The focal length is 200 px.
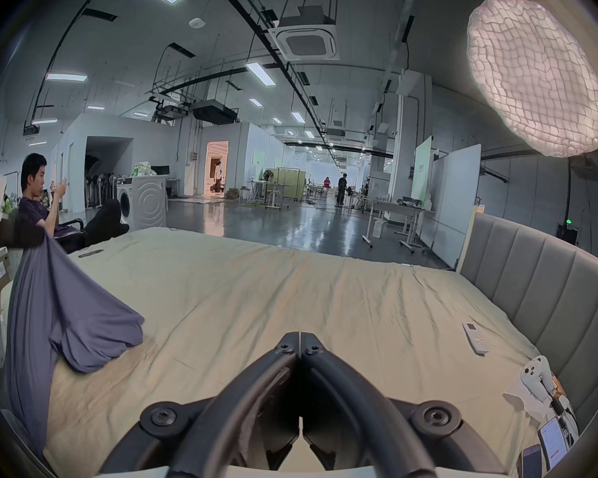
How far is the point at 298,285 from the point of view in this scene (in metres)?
0.640

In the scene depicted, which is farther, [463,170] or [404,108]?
[404,108]

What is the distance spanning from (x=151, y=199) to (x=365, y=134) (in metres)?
7.049

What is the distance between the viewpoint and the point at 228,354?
331 mm

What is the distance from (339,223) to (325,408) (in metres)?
4.535

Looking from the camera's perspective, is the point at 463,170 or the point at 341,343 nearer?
the point at 341,343

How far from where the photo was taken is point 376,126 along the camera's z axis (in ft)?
20.108

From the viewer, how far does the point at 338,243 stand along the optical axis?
3.094 m

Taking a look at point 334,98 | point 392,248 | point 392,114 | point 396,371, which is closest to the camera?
point 396,371

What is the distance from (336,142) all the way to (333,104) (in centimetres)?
150.1

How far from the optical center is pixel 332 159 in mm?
6569

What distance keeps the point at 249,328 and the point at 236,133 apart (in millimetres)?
7490

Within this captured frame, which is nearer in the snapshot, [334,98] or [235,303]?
[235,303]

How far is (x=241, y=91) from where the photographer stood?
571.1cm

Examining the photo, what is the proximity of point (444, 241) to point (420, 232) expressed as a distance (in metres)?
1.187

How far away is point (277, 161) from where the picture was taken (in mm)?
7148

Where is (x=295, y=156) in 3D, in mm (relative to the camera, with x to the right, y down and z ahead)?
(-131, -2997, 6888)

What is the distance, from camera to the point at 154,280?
20.98 inches

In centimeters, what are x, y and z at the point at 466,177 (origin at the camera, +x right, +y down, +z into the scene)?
(229.4, -87.9, 201.6)

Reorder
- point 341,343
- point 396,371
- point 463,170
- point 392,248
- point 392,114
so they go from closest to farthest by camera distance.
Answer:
point 396,371 → point 341,343 → point 463,170 → point 392,248 → point 392,114

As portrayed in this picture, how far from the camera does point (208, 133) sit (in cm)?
653.0

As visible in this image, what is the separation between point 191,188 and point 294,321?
7.902 m

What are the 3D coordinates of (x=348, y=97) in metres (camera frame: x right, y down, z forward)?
(1.718, -5.081, 5.839)
